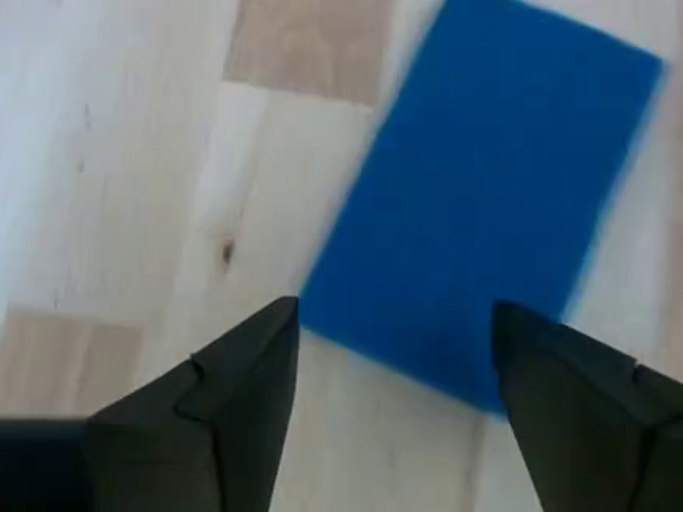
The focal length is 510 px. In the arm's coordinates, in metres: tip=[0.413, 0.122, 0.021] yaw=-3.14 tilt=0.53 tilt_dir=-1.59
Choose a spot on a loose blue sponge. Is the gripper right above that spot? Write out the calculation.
Loose blue sponge: at (481, 277)
Going straight down, the gripper lands at: (386, 318)
Offset right in the image ~ 0.024 m
Offset up in the image ~ 0.010 m
Image right, in the arm's axes = (cos(yaw), sin(yaw)) = (cos(-3.14), sin(-3.14)) = (-1.000, -0.002)
Image up, in the arm's axes = (-sin(yaw), cos(yaw)) = (0.002, -1.000)
Move = offset right * image right + offset up * image up = 0.024 * (-1.000, -0.002) + 0.010 * (0.002, -1.000) = (-0.024, -0.010) m
New position = tip + move = (0.413, 0.122) + (-0.024, -0.010) = (0.389, 0.112) m
Distance to move = sqrt((-0.024)**2 + (-0.010)**2) = 0.026 m
Lined up (within 0.02 m)? 0.026 >= 0.02, so no
